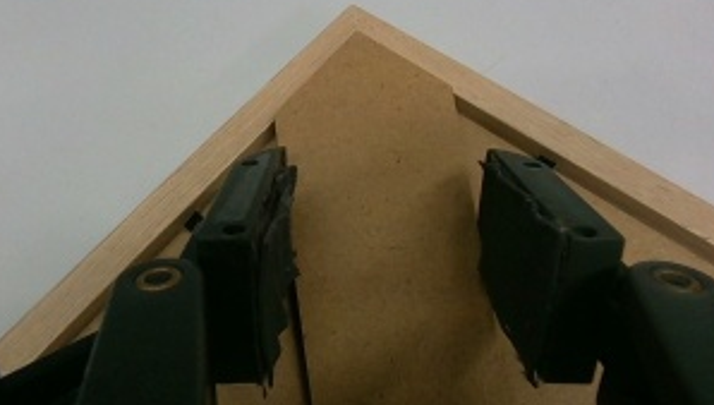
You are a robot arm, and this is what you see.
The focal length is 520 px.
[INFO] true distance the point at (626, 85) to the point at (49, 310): 17.6 cm
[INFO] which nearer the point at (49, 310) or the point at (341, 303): The point at (341, 303)
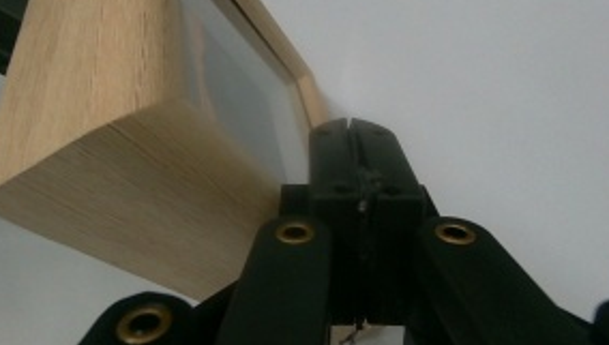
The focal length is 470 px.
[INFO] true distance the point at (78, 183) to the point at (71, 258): 13.9 cm
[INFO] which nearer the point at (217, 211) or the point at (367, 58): The point at (217, 211)
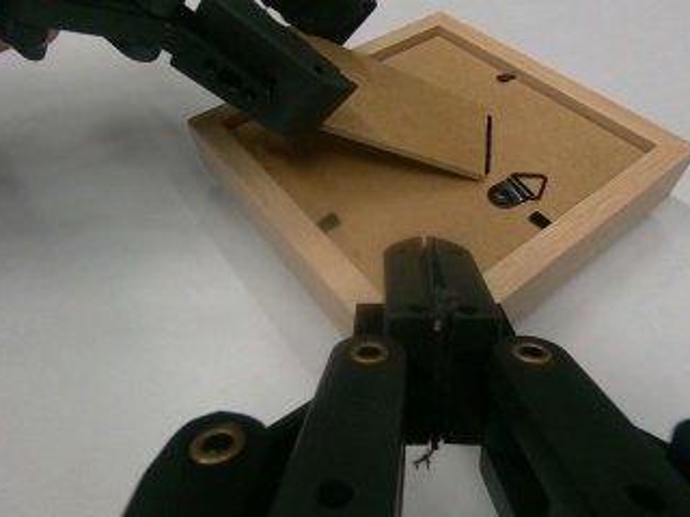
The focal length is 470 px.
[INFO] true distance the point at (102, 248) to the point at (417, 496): 13.6 cm
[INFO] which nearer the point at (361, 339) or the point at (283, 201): The point at (361, 339)
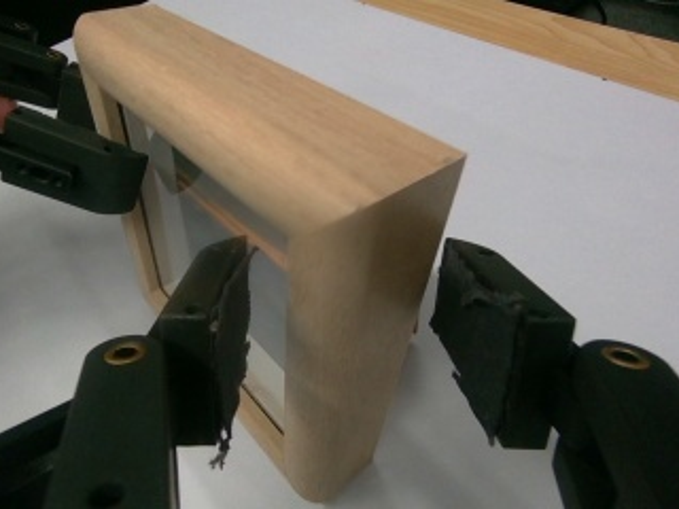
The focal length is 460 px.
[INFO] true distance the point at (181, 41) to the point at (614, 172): 21.3 cm
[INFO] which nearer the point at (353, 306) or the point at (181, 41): The point at (353, 306)
